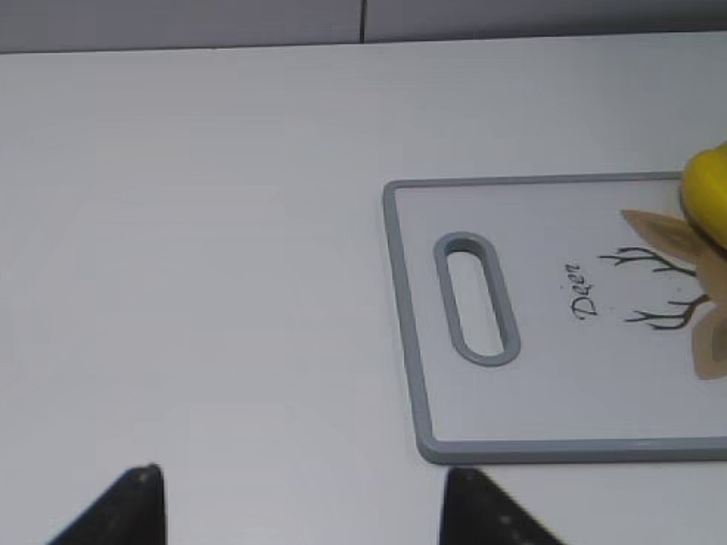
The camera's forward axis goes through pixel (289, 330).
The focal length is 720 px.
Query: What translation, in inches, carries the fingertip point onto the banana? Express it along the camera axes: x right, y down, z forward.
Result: (10.5, -4.5, 13.2)
